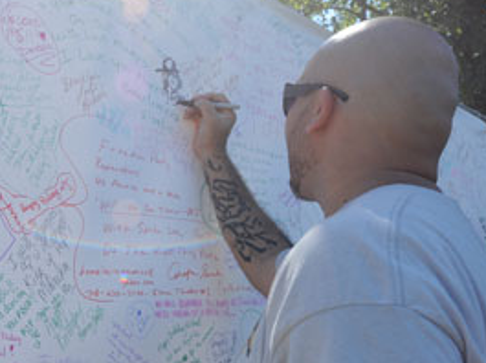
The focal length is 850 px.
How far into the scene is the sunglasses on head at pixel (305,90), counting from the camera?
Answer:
about 1.16 m
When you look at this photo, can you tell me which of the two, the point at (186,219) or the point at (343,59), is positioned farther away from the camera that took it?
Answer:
the point at (186,219)
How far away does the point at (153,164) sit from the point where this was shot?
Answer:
about 1.57 m
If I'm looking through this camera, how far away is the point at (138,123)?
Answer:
about 1.56 m
